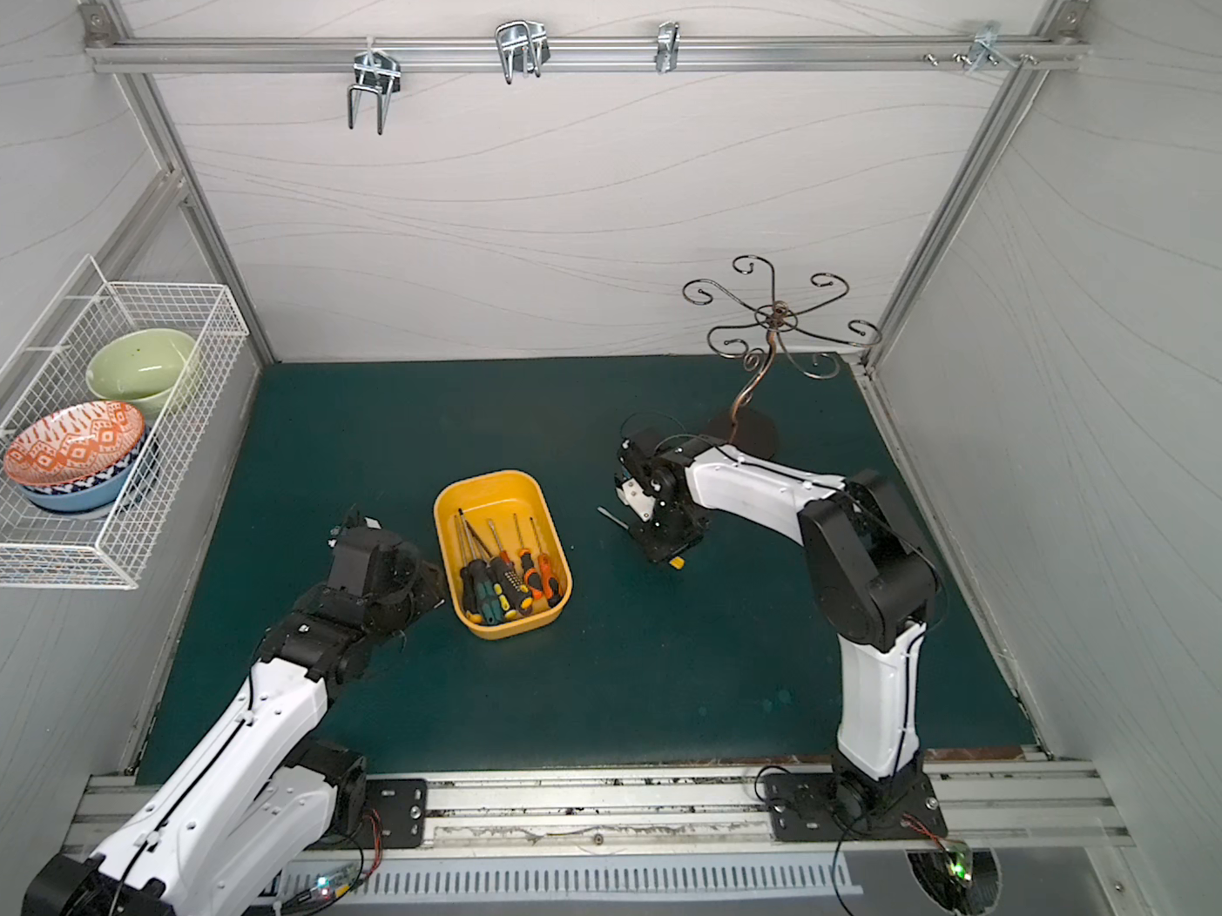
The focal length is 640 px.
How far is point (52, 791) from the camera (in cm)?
72.5
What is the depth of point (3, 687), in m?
0.652
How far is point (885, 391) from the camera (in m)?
1.253
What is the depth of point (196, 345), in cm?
70.7
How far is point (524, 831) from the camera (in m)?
0.742
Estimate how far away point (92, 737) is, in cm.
77.7
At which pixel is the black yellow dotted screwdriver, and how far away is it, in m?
(512, 584), 0.890 m
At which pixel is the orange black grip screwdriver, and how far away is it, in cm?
(550, 588), 90.6 cm
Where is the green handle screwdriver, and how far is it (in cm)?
(480, 577), 90.9 cm
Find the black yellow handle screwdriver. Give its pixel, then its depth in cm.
(470, 570), 92.0 cm
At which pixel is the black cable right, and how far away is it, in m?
(757, 777), 0.761 m
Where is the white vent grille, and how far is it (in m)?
(636, 877), 0.715 m
